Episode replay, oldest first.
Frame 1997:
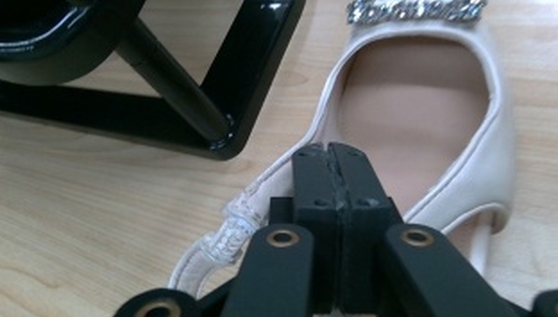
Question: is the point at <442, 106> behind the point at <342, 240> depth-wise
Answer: Yes

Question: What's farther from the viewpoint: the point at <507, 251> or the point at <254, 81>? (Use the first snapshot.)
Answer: The point at <254, 81> is farther.

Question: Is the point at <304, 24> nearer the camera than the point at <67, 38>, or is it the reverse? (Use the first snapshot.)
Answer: The point at <67, 38> is nearer.

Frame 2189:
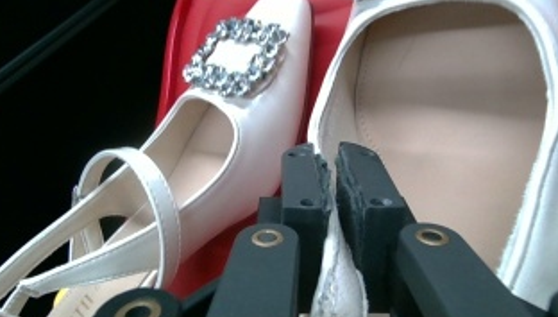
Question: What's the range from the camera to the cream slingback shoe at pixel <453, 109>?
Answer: It's about 13.3 cm away.

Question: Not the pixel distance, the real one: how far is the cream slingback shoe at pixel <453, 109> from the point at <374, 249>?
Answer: 7.7 cm or so.

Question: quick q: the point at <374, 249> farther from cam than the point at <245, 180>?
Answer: No

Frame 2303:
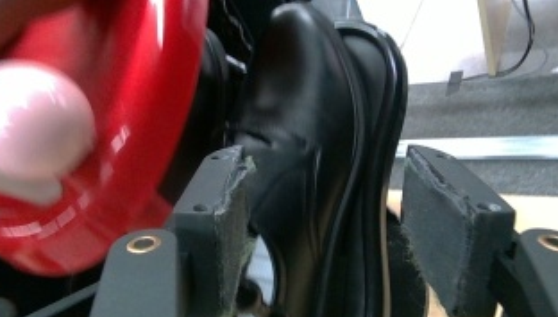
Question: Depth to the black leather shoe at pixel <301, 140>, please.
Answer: I'd say 26.1 cm.

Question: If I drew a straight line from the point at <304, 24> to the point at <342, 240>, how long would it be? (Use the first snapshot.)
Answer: Looks like 19.3 cm.

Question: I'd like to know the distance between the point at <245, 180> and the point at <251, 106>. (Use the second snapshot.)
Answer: approx 3.2 cm

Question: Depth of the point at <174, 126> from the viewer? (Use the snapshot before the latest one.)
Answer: Close to 21.4 cm.

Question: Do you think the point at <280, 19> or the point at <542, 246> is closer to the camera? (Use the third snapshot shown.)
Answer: The point at <542, 246> is in front.

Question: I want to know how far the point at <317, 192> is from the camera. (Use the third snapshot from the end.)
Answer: 8.7 cm, roughly.

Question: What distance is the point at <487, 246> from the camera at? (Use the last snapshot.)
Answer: About 7.1 cm from the camera.

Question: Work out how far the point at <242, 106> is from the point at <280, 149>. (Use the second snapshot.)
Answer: roughly 2.5 cm

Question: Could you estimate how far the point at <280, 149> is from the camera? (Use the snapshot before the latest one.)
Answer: The camera is 17.6 cm from the point at <280, 149>.

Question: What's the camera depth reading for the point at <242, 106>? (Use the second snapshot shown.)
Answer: Roughly 17.0 cm from the viewpoint.

